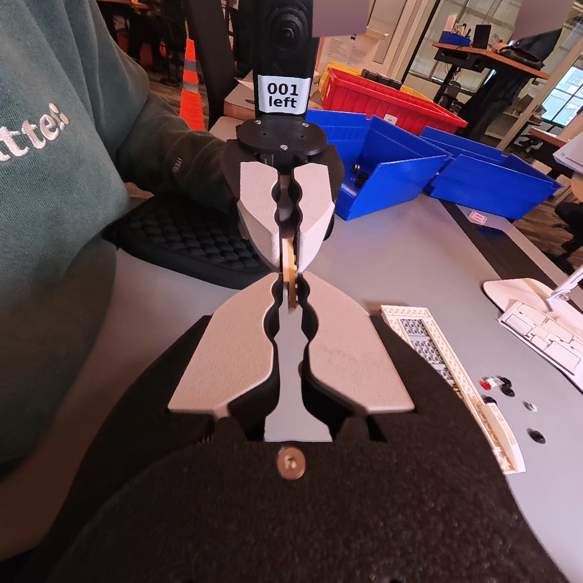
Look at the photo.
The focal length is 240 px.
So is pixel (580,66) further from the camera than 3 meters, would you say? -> Yes
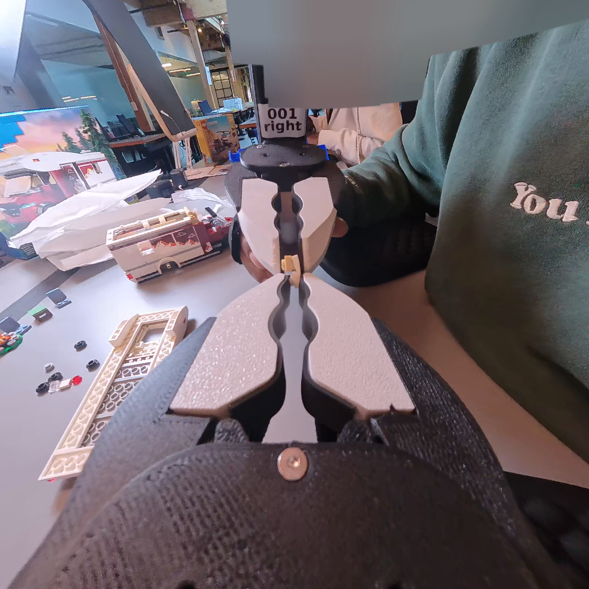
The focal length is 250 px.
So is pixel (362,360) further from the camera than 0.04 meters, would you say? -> Yes
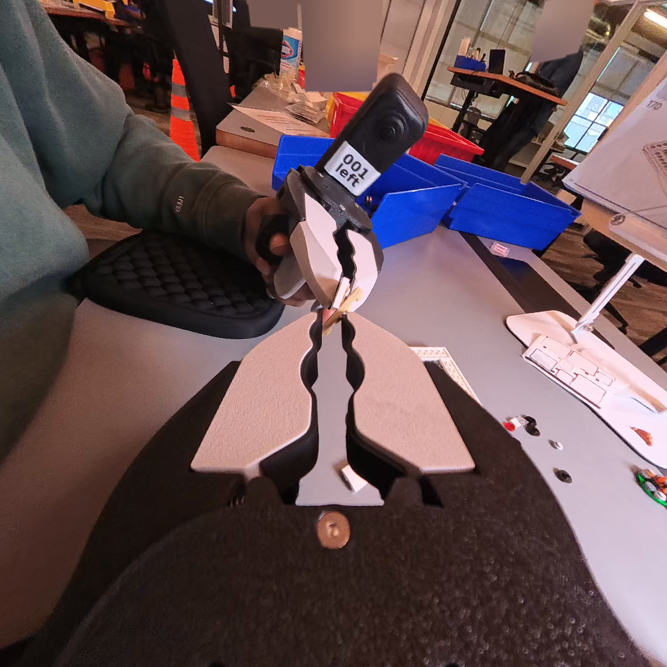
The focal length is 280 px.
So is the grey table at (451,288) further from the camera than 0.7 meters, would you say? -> No
